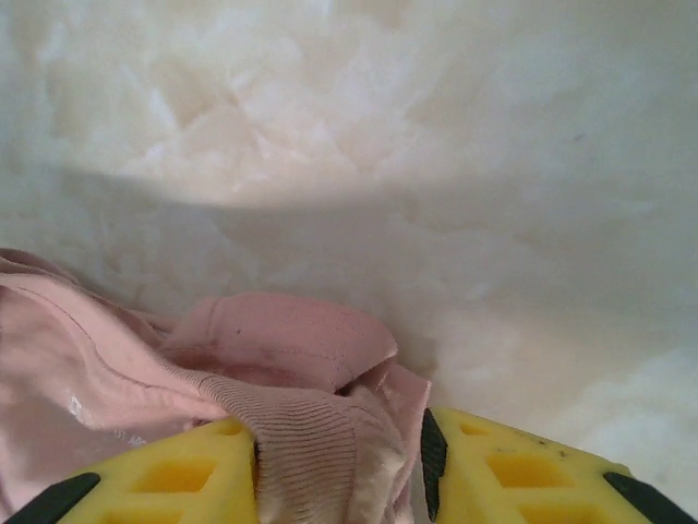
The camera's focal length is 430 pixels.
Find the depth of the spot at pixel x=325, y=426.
about 9.1 centimeters
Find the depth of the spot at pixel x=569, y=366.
about 12.5 centimeters
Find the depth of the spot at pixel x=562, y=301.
about 12.6 centimeters
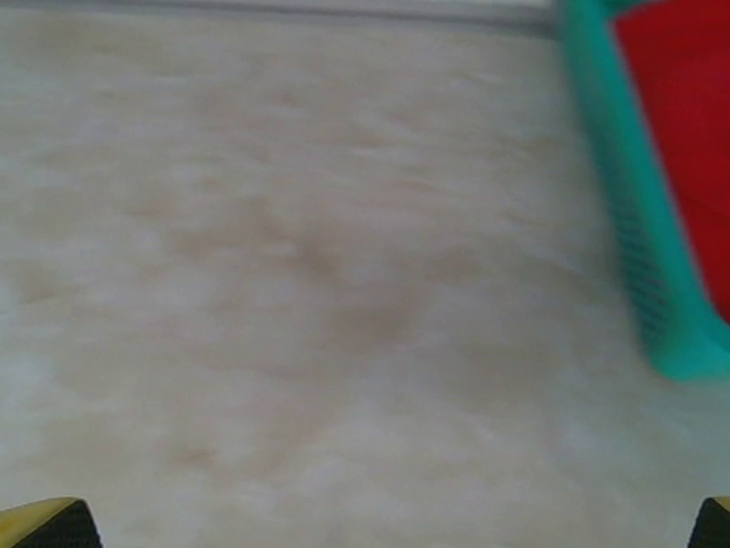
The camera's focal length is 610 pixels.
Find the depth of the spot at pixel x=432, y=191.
about 40.1 centimeters
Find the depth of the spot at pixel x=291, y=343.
about 34.3 centimeters
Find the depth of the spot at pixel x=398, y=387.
about 33.0 centimeters
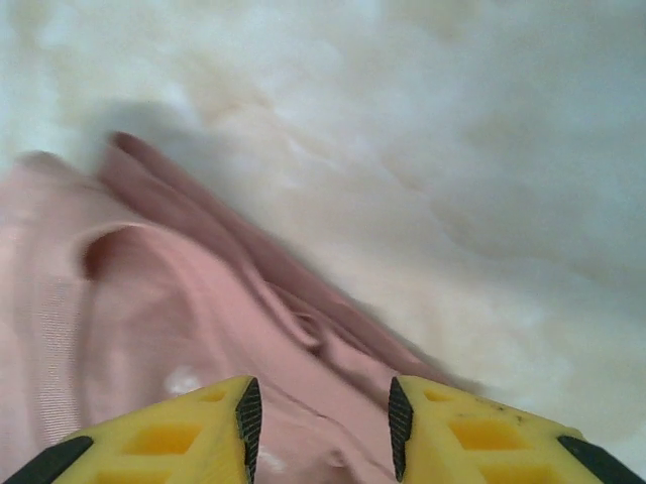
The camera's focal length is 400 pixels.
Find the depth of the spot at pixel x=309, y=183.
about 14.9 centimeters
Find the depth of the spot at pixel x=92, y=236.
about 14.5 centimeters
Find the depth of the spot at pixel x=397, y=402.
about 9.0 centimeters
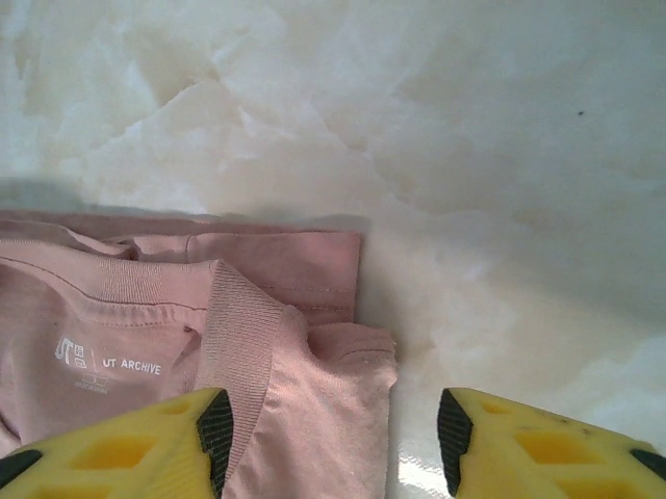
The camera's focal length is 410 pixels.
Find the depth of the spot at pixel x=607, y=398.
about 11.7 centimeters
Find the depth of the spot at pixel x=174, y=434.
about 7.0 centimeters
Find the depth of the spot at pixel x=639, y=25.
about 10.7 centimeters
